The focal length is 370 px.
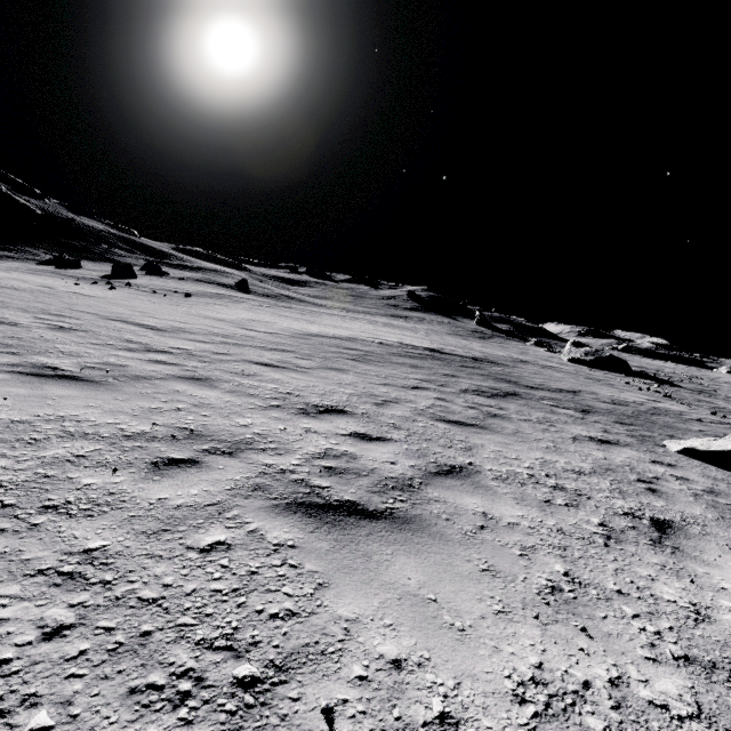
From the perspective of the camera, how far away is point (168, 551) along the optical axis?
6.52ft

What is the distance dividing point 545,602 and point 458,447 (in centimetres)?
289

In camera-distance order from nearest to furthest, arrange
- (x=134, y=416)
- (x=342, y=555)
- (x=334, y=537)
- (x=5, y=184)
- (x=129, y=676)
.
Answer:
(x=129, y=676) < (x=342, y=555) < (x=334, y=537) < (x=134, y=416) < (x=5, y=184)

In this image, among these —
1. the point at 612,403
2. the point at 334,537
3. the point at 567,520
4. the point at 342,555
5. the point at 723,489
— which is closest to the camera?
the point at 342,555

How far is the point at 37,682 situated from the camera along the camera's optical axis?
4.08 feet

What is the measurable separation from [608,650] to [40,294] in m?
16.9

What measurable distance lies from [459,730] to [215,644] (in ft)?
3.31

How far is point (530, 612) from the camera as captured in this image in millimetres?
2104

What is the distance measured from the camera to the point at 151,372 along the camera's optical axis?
560 cm

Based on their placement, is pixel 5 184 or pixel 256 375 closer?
pixel 256 375

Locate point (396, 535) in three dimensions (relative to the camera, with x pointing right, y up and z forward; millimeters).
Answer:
(225, -1214, 2615)

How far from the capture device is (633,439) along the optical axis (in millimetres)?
8469

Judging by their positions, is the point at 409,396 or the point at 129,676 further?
the point at 409,396

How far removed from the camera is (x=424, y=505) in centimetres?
316

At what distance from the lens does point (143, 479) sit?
8.65 ft

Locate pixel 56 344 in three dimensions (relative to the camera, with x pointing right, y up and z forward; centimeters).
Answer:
(-518, 35, 613)

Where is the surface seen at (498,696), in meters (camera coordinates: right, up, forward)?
(0.56, -1.40, 1.55)

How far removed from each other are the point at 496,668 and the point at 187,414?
12.2ft

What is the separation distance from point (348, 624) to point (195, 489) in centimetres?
149

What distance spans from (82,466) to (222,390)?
113 inches

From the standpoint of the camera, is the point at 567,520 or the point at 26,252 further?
the point at 26,252

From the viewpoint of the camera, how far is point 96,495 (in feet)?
7.67

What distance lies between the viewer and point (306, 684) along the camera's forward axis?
1.43m
